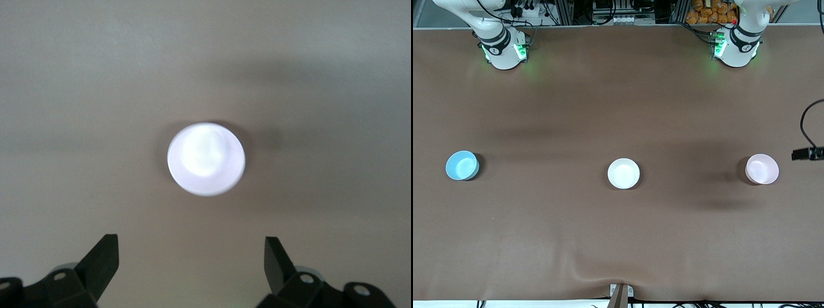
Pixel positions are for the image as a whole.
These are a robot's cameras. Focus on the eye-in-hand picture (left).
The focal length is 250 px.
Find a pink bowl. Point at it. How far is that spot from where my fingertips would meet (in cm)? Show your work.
Where the fingertips would meet: pixel (192, 250), depth: about 16.4 cm
Pink bowl: pixel (206, 159), depth: about 42.7 cm
Ahead = object depth - fingertip depth = 42.7 - 16.4 = 26.3 cm
Right of the fingertips: about 0.9 cm
Down from the fingertips: about -5.8 cm
Straight-line distance = sqrt(ahead^2 + right^2 + down^2) = sqrt(26.3^2 + 0.9^2 + (-5.8)^2) = 26.9 cm
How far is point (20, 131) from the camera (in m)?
0.41
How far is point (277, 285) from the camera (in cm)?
12.2
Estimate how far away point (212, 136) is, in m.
0.41
